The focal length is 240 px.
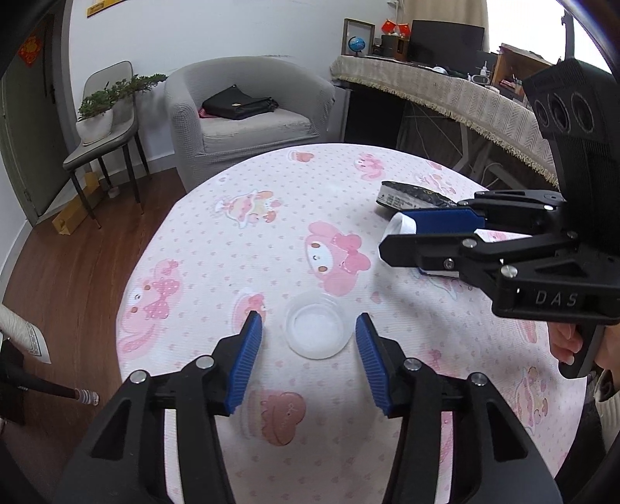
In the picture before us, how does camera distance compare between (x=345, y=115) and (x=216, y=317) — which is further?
(x=345, y=115)

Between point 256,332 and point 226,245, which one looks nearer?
point 256,332

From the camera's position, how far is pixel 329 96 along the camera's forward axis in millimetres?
860

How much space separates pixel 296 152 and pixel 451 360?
0.291 metres

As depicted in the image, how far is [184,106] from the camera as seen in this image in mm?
600

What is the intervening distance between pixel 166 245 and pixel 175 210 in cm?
4.7

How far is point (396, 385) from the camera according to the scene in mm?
70

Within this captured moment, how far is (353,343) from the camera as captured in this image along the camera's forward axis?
0.131 metres

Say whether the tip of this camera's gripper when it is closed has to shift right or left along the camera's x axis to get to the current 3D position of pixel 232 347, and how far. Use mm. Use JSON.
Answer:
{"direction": "left", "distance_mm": 30}

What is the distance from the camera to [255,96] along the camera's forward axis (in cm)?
104.7

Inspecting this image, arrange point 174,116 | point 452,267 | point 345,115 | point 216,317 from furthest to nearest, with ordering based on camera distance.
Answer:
point 345,115 → point 174,116 → point 216,317 → point 452,267

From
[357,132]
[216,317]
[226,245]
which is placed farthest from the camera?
[357,132]

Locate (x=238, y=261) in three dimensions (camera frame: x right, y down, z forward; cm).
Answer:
(-5.0, 0.3, 16.6)

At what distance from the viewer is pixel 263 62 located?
970 mm

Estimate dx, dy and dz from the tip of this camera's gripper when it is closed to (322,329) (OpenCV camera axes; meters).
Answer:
(0.009, 0.008, 0.006)

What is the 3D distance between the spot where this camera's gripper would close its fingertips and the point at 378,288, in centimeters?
5.7

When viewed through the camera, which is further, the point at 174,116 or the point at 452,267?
the point at 174,116

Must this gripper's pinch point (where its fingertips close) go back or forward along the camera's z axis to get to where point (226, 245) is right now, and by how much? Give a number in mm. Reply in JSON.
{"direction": "forward", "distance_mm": 45}

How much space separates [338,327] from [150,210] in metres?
1.226

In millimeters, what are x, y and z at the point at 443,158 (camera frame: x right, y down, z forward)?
(841, -607, 1214)

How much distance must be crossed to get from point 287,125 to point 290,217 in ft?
2.834

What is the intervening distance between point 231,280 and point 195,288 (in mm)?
26

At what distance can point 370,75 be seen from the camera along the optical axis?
100.3 cm

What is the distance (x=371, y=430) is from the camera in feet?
0.314

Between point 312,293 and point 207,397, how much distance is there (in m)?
0.101

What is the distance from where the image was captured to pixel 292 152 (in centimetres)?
29.4

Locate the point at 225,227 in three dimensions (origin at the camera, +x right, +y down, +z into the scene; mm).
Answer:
(-68, -24, 188)
